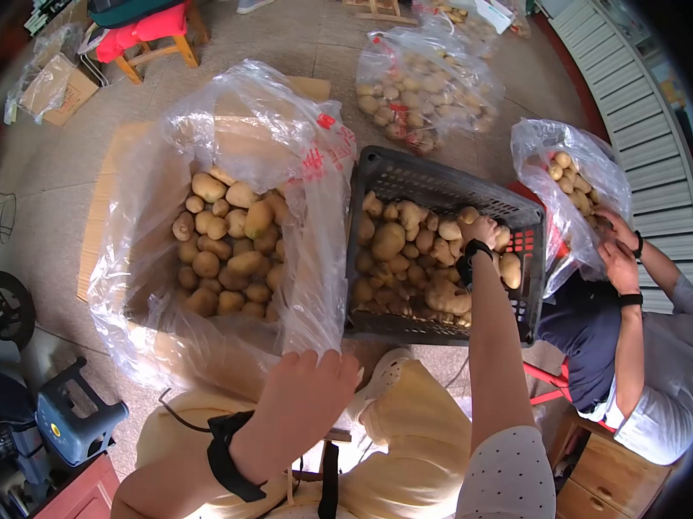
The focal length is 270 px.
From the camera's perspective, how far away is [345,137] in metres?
0.364

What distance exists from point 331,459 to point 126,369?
0.449m

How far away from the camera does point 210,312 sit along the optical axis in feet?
1.605

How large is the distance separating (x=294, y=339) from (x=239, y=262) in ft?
0.644

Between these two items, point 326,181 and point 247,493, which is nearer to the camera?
point 247,493

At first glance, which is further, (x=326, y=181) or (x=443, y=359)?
(x=443, y=359)

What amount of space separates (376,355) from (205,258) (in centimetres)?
51.3

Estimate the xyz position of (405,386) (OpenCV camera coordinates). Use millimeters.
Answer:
(131, 268, 513)

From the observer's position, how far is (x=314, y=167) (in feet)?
1.207

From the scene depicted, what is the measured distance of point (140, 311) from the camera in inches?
14.21

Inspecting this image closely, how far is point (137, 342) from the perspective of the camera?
1.100 ft

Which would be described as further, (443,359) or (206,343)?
(443,359)

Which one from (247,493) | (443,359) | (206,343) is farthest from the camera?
(443,359)

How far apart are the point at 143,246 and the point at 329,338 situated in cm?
36.1

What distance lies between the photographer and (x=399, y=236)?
24.90 inches

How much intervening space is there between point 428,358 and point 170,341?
692mm

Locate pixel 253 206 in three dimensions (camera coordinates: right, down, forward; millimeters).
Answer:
(-185, -108, 510)

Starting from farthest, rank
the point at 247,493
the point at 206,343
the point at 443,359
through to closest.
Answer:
1. the point at 443,359
2. the point at 206,343
3. the point at 247,493

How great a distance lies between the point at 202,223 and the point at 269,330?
296 mm

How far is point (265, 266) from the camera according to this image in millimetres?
524

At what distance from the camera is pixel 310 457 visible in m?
0.678

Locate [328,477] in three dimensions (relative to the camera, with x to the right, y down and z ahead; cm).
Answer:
(-2.3, 41.7, 38.3)

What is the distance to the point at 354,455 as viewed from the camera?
66.6 centimetres
